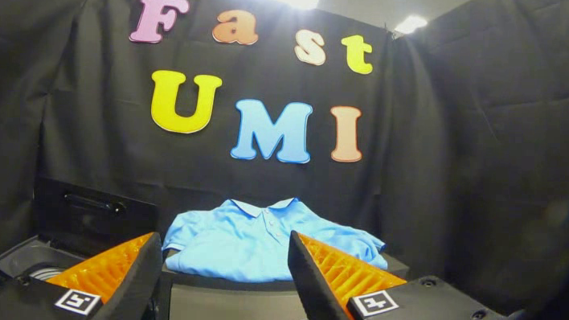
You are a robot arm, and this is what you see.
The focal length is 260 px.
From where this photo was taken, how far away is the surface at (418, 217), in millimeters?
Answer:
1033
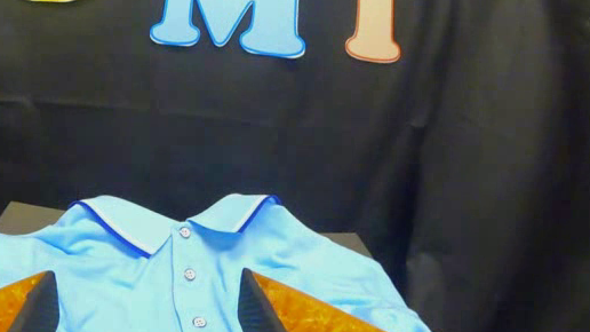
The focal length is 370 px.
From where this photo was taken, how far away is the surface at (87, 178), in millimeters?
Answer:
836
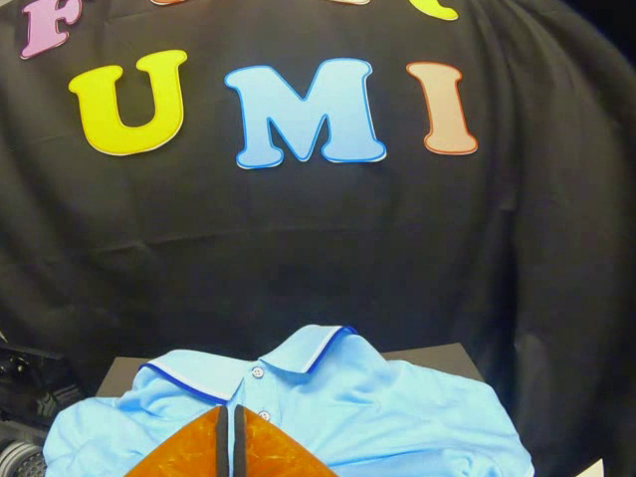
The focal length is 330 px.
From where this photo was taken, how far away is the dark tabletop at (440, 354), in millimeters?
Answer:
316
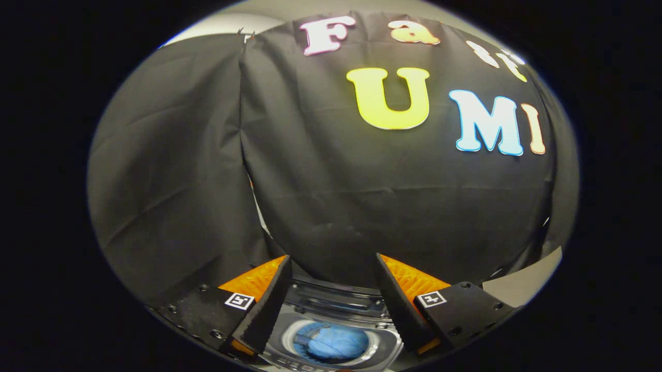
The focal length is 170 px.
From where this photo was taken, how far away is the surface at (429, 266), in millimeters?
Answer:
773
